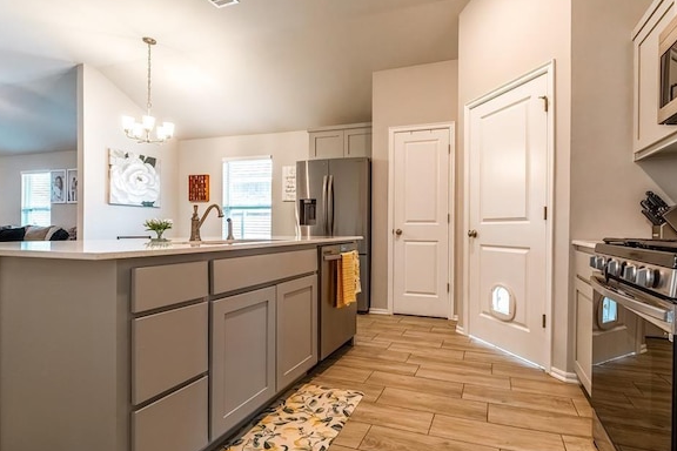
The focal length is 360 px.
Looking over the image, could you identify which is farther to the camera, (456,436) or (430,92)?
(430,92)

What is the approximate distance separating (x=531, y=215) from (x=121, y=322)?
8.32ft

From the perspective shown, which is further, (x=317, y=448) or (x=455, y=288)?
(x=455, y=288)

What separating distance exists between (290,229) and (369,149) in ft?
6.08

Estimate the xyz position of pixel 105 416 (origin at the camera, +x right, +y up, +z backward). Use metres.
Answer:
(-0.73, -0.60, -1.14)

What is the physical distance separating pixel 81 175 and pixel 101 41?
168 cm

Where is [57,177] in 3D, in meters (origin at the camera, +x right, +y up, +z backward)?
(-5.64, 0.96, -7.37)

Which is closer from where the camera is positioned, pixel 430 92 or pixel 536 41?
pixel 536 41

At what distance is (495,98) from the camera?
2903 millimetres

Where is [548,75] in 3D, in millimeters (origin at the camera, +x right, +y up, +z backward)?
(1452, 1036, -2412)

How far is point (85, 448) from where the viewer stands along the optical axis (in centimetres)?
118

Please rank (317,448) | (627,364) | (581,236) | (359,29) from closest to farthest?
(627,364), (317,448), (581,236), (359,29)

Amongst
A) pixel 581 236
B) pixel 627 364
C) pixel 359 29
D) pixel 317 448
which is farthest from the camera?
pixel 359 29

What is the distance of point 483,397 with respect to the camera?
6.76 feet

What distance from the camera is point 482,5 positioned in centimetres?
310

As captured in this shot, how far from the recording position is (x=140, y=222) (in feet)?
18.8

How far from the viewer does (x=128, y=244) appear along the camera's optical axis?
1.60 meters

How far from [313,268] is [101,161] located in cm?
419

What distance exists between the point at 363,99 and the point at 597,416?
4.30 metres

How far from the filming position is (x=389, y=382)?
229cm

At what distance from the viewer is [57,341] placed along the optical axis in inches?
48.7

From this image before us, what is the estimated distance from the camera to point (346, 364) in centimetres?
261

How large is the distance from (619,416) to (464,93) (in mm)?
2843
